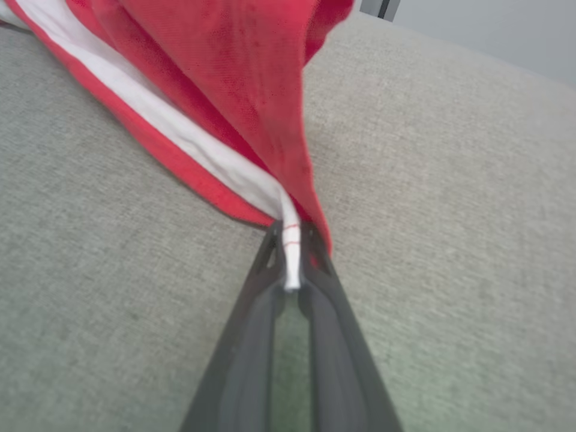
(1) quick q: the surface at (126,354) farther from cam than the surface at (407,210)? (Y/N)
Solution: N
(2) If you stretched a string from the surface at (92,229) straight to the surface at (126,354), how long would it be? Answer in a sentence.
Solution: A string stretched from the surface at (92,229) to the surface at (126,354) would measure 4.4 centimetres.
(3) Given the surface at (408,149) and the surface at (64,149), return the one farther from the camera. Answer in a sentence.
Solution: Of the surface at (408,149) and the surface at (64,149), the more remote from the camera is the surface at (408,149).
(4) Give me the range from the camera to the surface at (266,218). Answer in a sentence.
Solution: The distance from the camera to the surface at (266,218) is 10.8 centimetres.
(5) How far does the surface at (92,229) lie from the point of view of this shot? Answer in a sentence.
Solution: In camera coordinates, the surface at (92,229) has a depth of 10.1 centimetres.
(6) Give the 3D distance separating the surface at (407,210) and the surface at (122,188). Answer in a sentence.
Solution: The distance separating the surface at (407,210) and the surface at (122,188) is roughly 11.2 centimetres.
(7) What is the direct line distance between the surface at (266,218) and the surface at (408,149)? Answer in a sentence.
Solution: The segment joining the surface at (266,218) and the surface at (408,149) has a length of 8.2 centimetres.
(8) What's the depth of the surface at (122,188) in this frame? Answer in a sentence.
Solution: Judging by eye, the surface at (122,188) is 11.0 centimetres from the camera.
